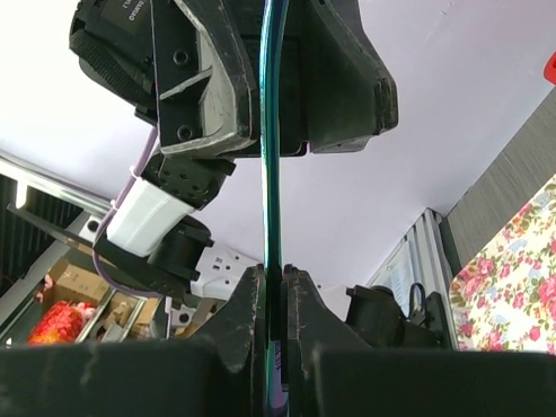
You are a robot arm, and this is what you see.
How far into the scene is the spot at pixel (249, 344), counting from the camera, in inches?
3.2in
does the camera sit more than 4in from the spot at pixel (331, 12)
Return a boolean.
true
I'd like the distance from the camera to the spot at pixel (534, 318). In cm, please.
44.1cm
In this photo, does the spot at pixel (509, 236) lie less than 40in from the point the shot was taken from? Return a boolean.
true
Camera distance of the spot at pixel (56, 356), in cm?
3.4cm
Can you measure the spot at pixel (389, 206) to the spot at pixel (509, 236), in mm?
309mm
